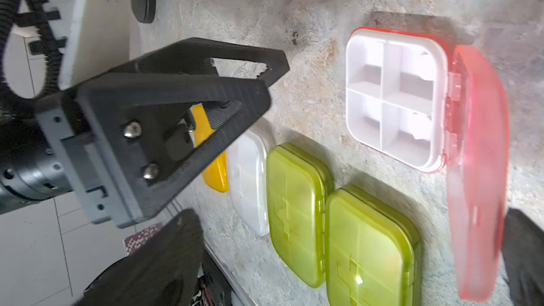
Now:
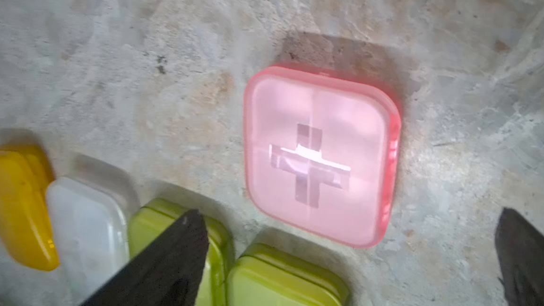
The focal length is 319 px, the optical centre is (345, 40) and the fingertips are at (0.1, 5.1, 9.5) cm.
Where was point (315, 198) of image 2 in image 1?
[389, 137]
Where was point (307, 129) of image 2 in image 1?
[381, 76]
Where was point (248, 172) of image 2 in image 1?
[345, 119]
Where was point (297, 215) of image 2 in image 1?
[377, 149]
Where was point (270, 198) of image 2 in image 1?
[358, 135]
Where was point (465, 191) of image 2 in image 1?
[520, 140]
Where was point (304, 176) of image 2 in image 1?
[380, 117]
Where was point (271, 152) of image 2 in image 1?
[357, 95]
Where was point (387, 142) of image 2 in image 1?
[441, 85]
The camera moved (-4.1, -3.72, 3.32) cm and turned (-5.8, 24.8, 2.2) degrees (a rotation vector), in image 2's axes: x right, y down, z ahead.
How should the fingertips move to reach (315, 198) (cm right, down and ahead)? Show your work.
Match in image 1: (389, 137)
Lens distortion: small
With the camera's turn undone = (389, 137) rotated by (5.8, -24.8, -2.2) degrees = (252, 106)
Parallax in y = 106 - 198 = -92 px
Pixels from centre = 106 - 40 = 66 px
Depth = (focal length * move down - pixels from centre * move ahead) / parallax = (319 * (-3.72) - 66 * 3.32) / (-92) = (-1186.68 - 219.12) / (-92) = -1405.8 / (-92) = 15.3 cm
Right of the camera: about -1.4 cm
Down from the camera: about 7.0 cm
Offset = (right, down, depth) - fingertips = (-1.4, 7.0, 15.3) - (0.1, 5.1, 9.5) = (-1.5, 1.9, 5.8) cm
If I closed now, would that point be between the fingertips? no
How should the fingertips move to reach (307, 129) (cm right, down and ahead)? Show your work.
Match in image 1: (381, 76)
Lens distortion: small
With the camera's turn undone = (381, 76) rotated by (5.8, -24.8, -2.2) degrees = (240, 45)
Parallax in y = 45 - 129 = -84 px
Pixels from centre = 45 - 40 = 5 px
Depth = (focal length * move down - pixels from centre * move ahead) / parallax = (319 * (-3.72) - 5 * 3.32) / (-84) = (-1186.68 - 16.6) / (-84) = -1203.28 / (-84) = 14.3 cm
Right of the camera: about -1.7 cm
Down from the camera: about 3.7 cm
Offset = (right, down, depth) - fingertips = (-1.7, 3.7, 14.3) - (0.1, 5.1, 9.5) = (-1.8, -1.4, 4.8) cm
If I closed now, would that point be between the fingertips? no
